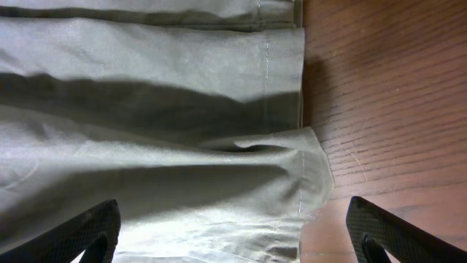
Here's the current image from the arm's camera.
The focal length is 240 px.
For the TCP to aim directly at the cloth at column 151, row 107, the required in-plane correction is 5.2 centimeters to the left and 2.1 centimeters up.
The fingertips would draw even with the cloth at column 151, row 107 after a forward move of 7.4 centimeters.
